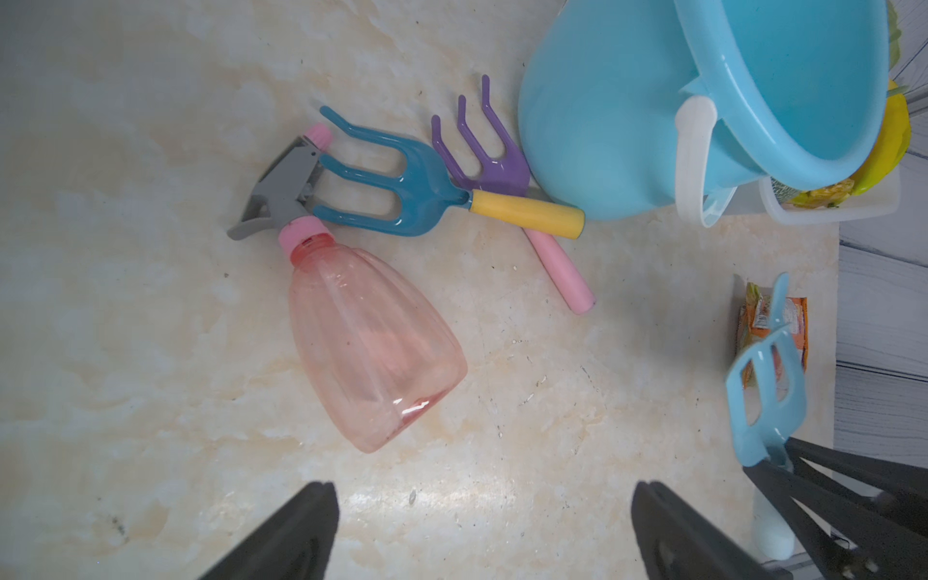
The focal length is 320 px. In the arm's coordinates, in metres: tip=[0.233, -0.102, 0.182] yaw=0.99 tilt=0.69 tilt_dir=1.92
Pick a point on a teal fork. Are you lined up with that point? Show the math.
Teal fork: pixel (397, 185)
Going straight down, the gripper lands at: (401, 415)
Offset right in the picture ≈ 0.010 m
Offset up in the picture ≈ 0.147 m
Picture right, in the arm's axes = (cos(yaw), sin(yaw)) = (cos(0.99), sin(0.99)) = (0.549, 0.836)
Picture up, in the arm's axes = (-sin(yaw), cos(yaw)) = (-0.836, 0.549)
Move = offset right × picture right + offset up × picture up = 0.010 × (0.549, 0.836) + 0.147 × (-0.836, 0.549) = (-0.117, 0.089) m
New position = tip + move = (0.233, -0.102) + (-0.117, 0.089) = (0.116, -0.013) m
Length of the move = √((-0.117)² + 0.089²) = 0.147 m
Lined up (within 0.02 m)? 0.147 ≥ 0.02, so no
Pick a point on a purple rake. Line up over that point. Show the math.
Purple rake: pixel (482, 151)
Going straight down, the gripper lands at: (401, 415)
Offset right in the picture ≈ 0.085 m
Offset up in the picture ≈ 0.188 m
Picture right, in the arm's axes = (cos(yaw), sin(yaw)) = (cos(0.99), sin(0.99)) = (0.549, 0.836)
Picture up, in the arm's axes = (-sin(yaw), cos(yaw)) = (-0.836, 0.549)
Move = offset right × picture right + offset up × picture up = 0.085 × (0.549, 0.836) + 0.188 × (-0.836, 0.549) = (-0.111, 0.174) m
New position = tip + move = (0.233, -0.102) + (-0.111, 0.174) = (0.122, 0.072) m
Length of the move = √((-0.111)² + 0.174²) = 0.206 m
Already lined up (within 0.02 m)? 0.206 ≥ 0.02, so no
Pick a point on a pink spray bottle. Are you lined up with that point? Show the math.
Pink spray bottle: pixel (371, 340)
Going straight down, the gripper lands at: (401, 415)
Offset right in the picture ≈ -0.016 m
Offset up in the picture ≈ 0.037 m
Picture right, in the arm's axes = (cos(yaw), sin(yaw)) = (cos(0.99), sin(0.99)) = (0.549, 0.836)
Picture up, in the arm's axes = (-sin(yaw), cos(yaw)) = (-0.836, 0.549)
Move = offset right × picture right + offset up × picture up = -0.016 × (0.549, 0.836) + 0.037 × (-0.836, 0.549) = (-0.040, 0.007) m
New position = tip + move = (0.233, -0.102) + (-0.040, 0.007) = (0.193, -0.095) m
Length of the move = √((-0.040)² + 0.007²) = 0.041 m
Lined up (within 0.02 m)? 0.041 ≥ 0.02, so no
